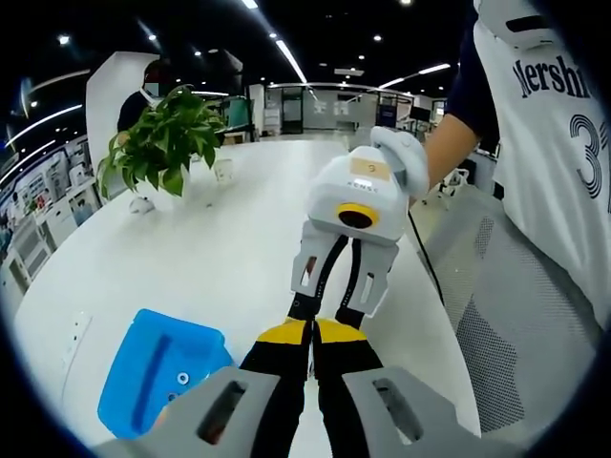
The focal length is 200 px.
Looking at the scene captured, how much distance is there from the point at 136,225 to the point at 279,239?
0.437 m

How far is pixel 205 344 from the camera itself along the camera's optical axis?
17.1 cm

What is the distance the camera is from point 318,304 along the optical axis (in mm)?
159

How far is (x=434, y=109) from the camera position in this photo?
452.6 centimetres

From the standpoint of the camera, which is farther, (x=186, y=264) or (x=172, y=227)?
(x=172, y=227)

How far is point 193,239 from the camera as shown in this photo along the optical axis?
0.372 m

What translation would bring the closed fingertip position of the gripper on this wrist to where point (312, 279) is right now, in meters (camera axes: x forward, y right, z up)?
(0.048, -0.001, 0.017)

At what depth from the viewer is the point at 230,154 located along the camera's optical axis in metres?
1.137

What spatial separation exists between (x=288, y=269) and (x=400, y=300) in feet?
0.571

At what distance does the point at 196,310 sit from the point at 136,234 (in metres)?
0.344

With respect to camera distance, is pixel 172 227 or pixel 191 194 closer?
pixel 172 227

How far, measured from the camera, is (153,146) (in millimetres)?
325

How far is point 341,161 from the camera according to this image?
0.411 ft

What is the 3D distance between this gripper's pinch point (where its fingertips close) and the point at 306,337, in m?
0.020

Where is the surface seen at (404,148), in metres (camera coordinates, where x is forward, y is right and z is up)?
(0.121, 0.066, 0.057)

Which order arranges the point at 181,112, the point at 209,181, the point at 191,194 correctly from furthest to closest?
the point at 209,181
the point at 191,194
the point at 181,112

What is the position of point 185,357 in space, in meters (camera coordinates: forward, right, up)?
(0.167, -0.144, -0.149)

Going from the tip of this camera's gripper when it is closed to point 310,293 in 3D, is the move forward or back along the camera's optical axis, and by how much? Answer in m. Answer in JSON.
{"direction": "forward", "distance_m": 0.044}

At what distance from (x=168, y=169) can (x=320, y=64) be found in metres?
5.614

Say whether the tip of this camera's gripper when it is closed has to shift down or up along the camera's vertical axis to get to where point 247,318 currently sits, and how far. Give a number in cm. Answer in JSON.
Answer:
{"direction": "down", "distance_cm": 5.4}

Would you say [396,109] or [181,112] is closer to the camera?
[181,112]

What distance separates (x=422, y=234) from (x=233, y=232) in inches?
70.74

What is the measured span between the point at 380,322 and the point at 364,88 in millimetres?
6735

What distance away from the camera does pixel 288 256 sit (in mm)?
335

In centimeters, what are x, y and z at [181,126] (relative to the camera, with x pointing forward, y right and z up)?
(35.0, -29.3, 23.8)

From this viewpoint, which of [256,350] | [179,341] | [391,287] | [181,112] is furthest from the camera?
[181,112]

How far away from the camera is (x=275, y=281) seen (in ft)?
0.944
